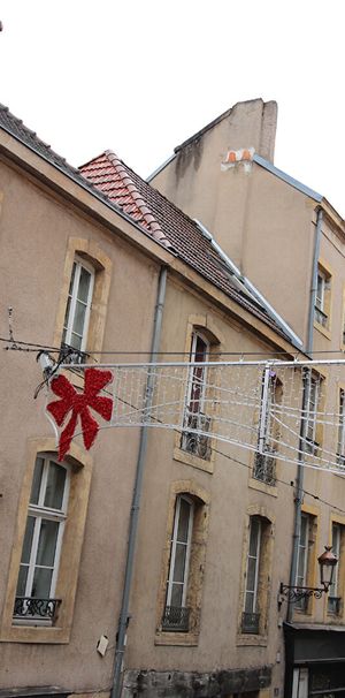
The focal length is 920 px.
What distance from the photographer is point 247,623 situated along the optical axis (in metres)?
16.0

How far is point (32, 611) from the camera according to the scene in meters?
11.2

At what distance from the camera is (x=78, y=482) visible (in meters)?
11.8

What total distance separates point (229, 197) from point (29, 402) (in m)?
10.7

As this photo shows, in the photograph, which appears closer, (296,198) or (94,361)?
(94,361)

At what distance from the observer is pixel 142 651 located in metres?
12.8

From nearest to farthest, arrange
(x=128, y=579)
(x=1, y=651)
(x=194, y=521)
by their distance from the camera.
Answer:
(x=1, y=651) → (x=128, y=579) → (x=194, y=521)

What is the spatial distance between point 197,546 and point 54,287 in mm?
5124

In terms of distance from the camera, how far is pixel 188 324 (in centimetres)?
1445

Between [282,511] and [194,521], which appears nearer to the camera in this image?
[194,521]

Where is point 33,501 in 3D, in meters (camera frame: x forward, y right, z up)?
(11.41, -1.71, -1.88)

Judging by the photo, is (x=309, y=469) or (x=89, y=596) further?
(x=309, y=469)

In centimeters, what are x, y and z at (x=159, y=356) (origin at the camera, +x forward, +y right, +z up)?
(1358, -19, -11)

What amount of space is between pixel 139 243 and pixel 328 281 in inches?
326

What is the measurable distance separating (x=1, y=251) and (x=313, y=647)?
10.9 metres

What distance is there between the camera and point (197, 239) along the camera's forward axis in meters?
18.8

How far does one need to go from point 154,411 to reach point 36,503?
2565 millimetres

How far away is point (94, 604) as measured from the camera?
470 inches

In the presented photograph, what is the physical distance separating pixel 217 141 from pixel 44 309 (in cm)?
1108

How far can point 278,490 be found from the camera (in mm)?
17250

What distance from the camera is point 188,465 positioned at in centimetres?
1423

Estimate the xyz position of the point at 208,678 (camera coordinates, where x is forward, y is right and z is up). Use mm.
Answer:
(14367, 563, -5121)

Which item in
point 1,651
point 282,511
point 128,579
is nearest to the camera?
point 1,651
